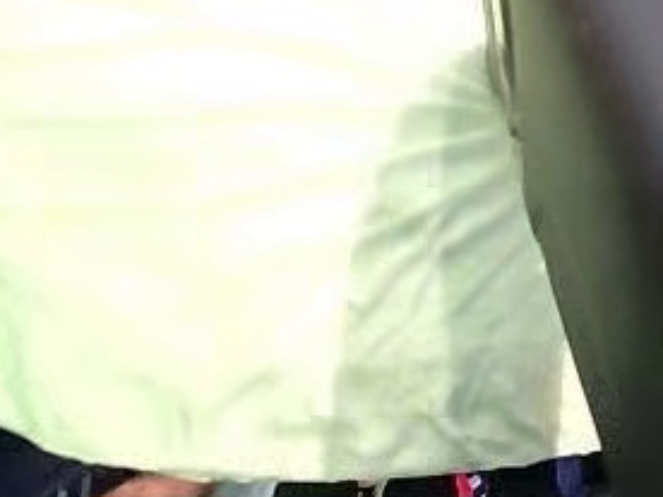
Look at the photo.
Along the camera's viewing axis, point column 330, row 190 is 0.118 meters out.
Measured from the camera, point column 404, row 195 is 0.116 meters away.
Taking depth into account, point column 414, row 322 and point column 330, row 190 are 0.024 meters apart.
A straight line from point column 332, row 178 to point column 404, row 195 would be 0.011 meters long.
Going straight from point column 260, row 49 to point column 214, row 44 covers 0.007 meters.
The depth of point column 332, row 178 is 0.119 meters.
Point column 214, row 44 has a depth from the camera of 0.124 meters.
